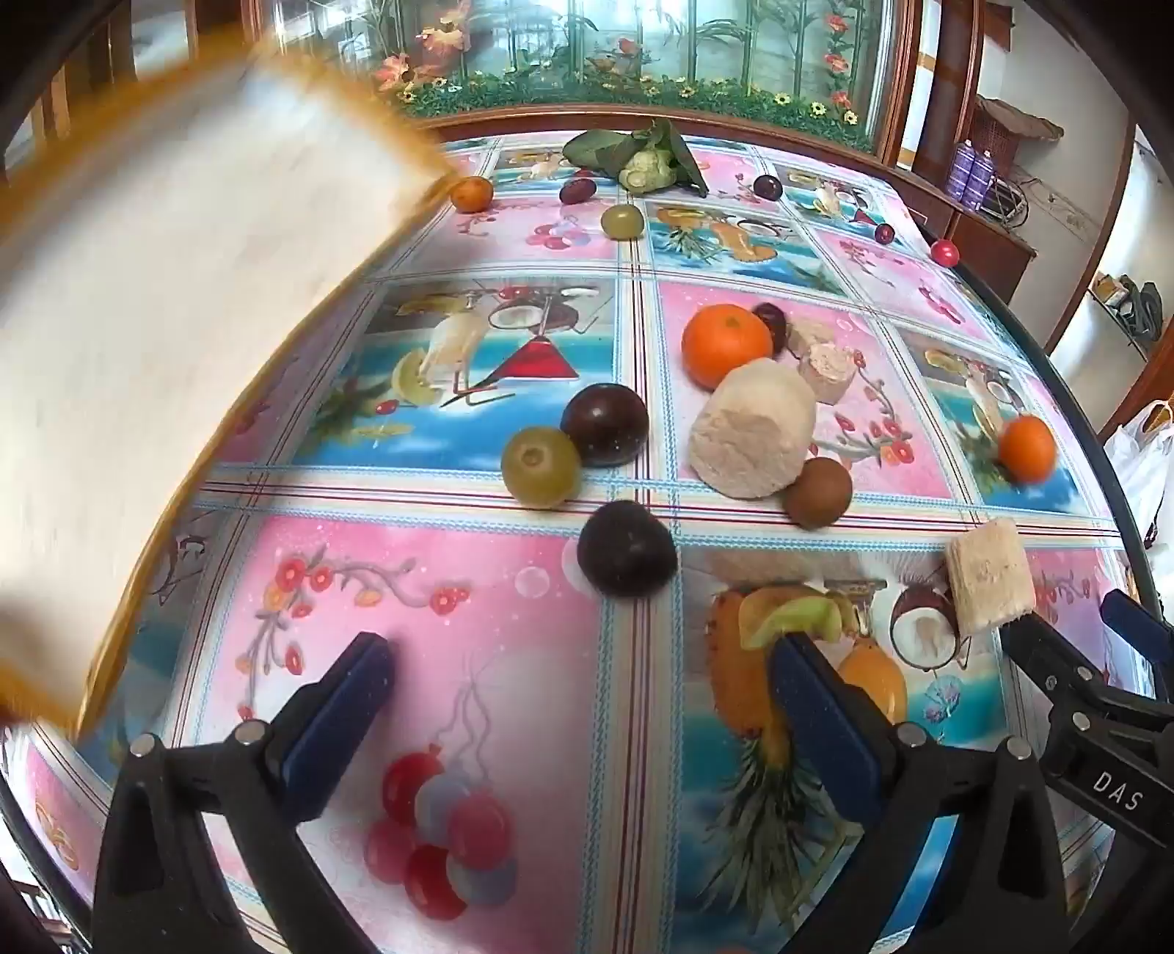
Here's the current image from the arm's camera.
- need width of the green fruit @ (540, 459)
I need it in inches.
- 0.9 inches
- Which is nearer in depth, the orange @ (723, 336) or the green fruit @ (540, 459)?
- The green fruit
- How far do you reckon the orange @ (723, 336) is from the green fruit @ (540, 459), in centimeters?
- 8.4 centimeters
